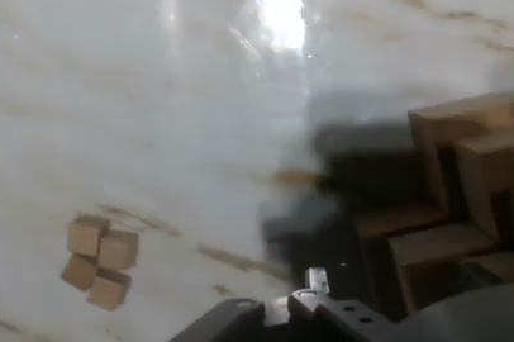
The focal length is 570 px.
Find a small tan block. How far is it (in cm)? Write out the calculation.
Location: (110, 288)
Edge pixels: (102, 306), (116, 271)
Span in the image = sqrt((116 - 102)^2 + (306 - 271)^2) = 38 px
Actual span: about 2.5 cm
Distance = focal length * actual span / span in the image = 570 * 2.5 / 38 = 37.5 cm
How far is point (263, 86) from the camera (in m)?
0.388
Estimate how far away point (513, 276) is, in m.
0.258
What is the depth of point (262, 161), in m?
0.394
